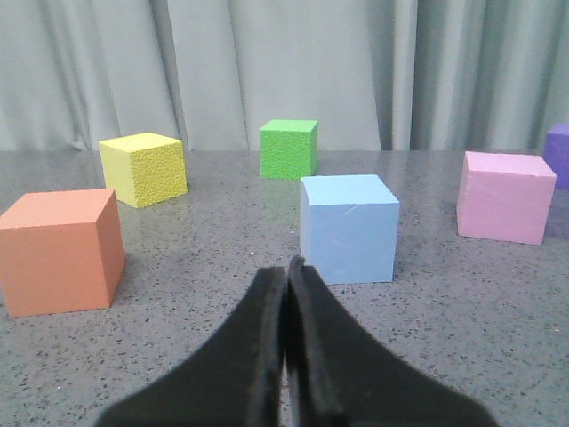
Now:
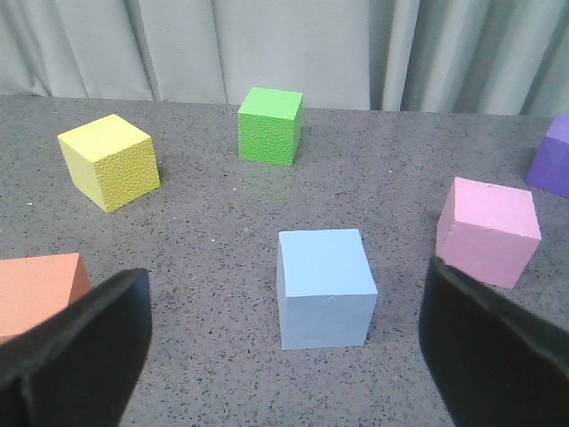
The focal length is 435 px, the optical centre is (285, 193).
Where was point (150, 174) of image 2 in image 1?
[179, 179]
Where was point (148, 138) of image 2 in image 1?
[179, 141]
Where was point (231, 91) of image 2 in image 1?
[252, 139]
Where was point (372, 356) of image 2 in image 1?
[401, 288]
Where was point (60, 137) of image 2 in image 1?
[101, 141]
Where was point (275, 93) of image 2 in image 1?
[292, 120]
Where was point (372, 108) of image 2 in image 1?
[383, 149]
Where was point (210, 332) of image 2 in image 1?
[235, 275]
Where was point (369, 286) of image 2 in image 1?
[389, 199]
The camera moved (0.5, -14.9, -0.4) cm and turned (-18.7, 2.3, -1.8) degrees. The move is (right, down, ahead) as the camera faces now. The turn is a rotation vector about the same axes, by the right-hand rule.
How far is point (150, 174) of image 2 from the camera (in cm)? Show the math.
Same point in image 1: (179, 179)
Lens distortion: small
With the camera's turn undone = (179, 179) rotated by (18.7, -2.3, 1.8) degrees = (155, 25)
Shift in y = 25 − 174 = -149 px
Pixels from centre = 25 − 193 = -168 px
Depth = (focal length × move down − pixels from centre × move ahead) ÷ shift = (435 × (-14.9) − (-168) × (-0.4)) ÷ (-149) = (-6481.5 − 67.2) ÷ (-149) = -6548.7 ÷ (-149) = 44.0 cm
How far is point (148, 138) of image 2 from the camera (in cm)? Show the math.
Same point in image 1: (179, 141)
Lens distortion: small
With the camera's turn undone = (179, 141) rotated by (18.7, -2.3, 1.8) degrees = (153, -20)
Shift in y = -20 − 138 = -158 px
Pixels from centre = -20 − 193 = -213 px
Depth = (focal length × move down − pixels from centre × move ahead) ÷ shift = (435 × (-14.9) − (-213) × (-0.4)) ÷ (-158) = (-6481.5 − 85.2) ÷ (-158) = -6566.7 ÷ (-158) = 41.6 cm
